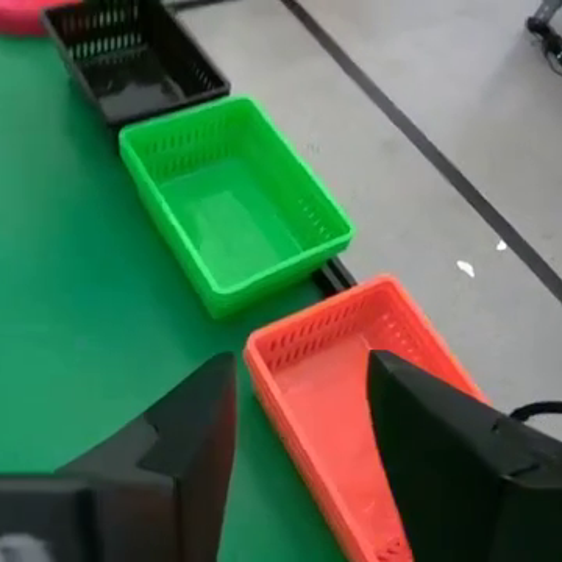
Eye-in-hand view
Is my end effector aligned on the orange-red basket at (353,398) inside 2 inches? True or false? false
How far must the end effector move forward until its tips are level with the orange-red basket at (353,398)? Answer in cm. 20.1 centimetres
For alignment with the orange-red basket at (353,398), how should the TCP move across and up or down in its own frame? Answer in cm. 5.8 centimetres to the right and 13.8 centimetres down
